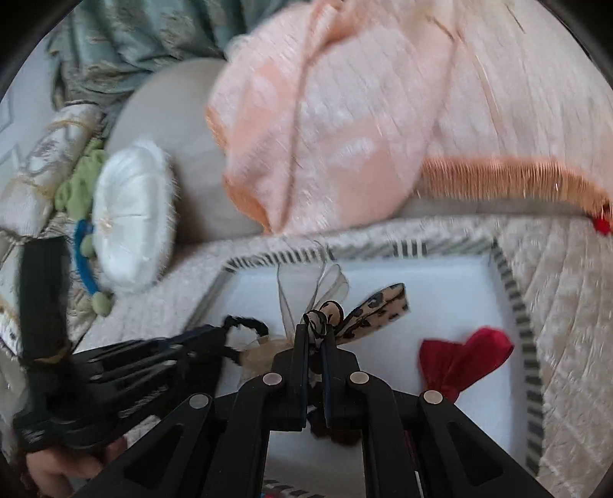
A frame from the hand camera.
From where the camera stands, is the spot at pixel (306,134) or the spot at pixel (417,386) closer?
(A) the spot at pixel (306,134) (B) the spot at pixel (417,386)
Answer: B
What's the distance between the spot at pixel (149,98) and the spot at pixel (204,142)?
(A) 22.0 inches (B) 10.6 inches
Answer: B
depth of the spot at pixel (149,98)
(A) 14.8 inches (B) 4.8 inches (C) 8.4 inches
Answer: A
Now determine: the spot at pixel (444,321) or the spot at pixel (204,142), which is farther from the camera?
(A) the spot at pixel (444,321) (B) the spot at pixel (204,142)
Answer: B
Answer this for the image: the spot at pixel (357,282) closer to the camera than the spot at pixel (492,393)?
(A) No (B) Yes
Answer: A
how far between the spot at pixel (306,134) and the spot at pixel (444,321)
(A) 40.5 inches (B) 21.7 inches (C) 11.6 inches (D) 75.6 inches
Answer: C
